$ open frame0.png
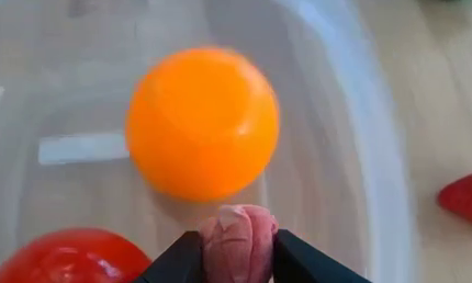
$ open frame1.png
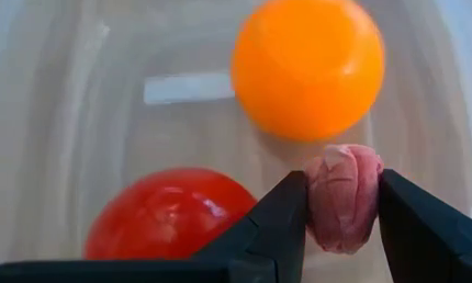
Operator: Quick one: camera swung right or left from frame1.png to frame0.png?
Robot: right
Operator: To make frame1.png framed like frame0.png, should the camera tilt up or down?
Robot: up
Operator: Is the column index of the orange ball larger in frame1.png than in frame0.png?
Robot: yes
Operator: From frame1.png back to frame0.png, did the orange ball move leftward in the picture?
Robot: yes
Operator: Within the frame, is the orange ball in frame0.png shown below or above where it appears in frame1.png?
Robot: below
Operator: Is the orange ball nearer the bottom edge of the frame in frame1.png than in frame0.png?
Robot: no
